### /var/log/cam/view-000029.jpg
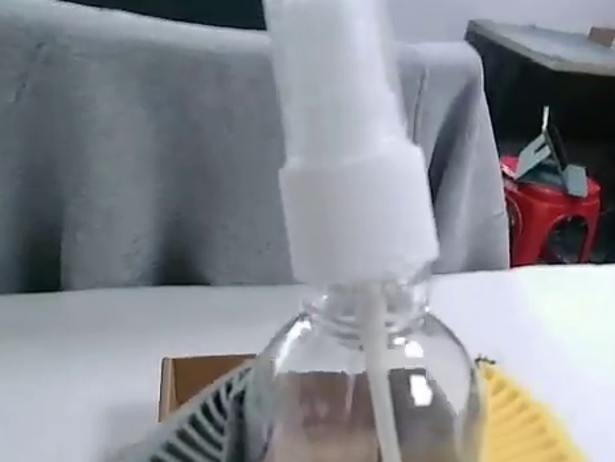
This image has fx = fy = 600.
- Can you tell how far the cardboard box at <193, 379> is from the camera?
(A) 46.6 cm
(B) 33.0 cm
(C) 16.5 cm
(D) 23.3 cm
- (B) 33.0 cm
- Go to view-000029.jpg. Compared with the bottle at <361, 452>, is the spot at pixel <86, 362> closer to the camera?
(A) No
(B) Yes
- (A) No
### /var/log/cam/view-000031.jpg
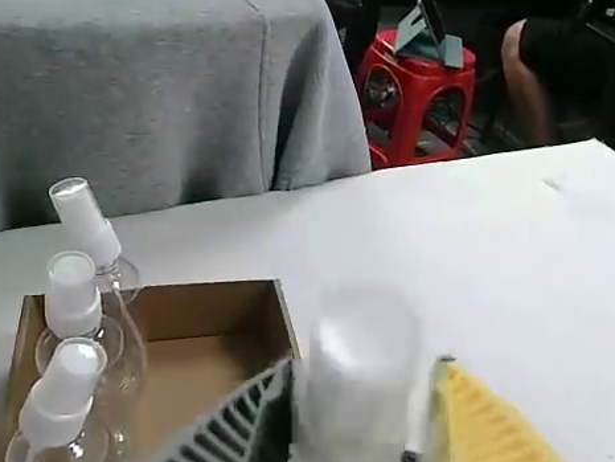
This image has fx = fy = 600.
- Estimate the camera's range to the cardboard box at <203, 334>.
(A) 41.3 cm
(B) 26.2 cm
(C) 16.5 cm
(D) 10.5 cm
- (A) 41.3 cm
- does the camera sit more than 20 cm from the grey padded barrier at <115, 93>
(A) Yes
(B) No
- (A) Yes
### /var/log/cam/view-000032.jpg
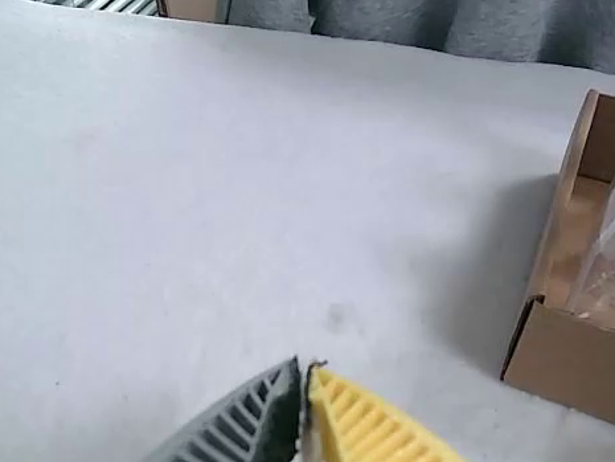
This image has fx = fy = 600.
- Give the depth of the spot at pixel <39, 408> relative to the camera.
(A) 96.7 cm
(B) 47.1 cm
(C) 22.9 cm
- (C) 22.9 cm
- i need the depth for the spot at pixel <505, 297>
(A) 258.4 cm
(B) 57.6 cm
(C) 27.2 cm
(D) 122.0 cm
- (C) 27.2 cm
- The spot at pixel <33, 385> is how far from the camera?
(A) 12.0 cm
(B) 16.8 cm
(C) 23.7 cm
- (C) 23.7 cm
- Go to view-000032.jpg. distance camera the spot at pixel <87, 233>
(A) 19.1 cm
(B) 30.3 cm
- (B) 30.3 cm
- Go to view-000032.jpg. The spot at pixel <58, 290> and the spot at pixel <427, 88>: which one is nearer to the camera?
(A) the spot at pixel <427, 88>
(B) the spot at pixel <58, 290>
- (B) the spot at pixel <58, 290>
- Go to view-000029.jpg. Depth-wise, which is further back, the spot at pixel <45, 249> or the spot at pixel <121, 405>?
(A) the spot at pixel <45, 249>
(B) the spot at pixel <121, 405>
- (A) the spot at pixel <45, 249>
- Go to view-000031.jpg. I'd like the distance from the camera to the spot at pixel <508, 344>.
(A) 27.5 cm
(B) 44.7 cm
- (B) 44.7 cm
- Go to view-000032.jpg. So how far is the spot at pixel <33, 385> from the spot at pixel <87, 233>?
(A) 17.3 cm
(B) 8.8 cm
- (B) 8.8 cm
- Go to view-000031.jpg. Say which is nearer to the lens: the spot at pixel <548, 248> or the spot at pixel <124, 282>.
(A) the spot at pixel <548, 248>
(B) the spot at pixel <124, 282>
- (B) the spot at pixel <124, 282>
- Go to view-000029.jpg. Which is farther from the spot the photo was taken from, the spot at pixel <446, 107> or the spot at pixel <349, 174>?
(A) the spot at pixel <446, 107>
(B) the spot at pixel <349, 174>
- (A) the spot at pixel <446, 107>
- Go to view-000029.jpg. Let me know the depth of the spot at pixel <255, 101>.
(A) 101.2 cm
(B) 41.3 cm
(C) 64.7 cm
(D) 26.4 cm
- (B) 41.3 cm
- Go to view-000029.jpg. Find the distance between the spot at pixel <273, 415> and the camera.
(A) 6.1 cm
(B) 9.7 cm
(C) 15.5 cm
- (B) 9.7 cm
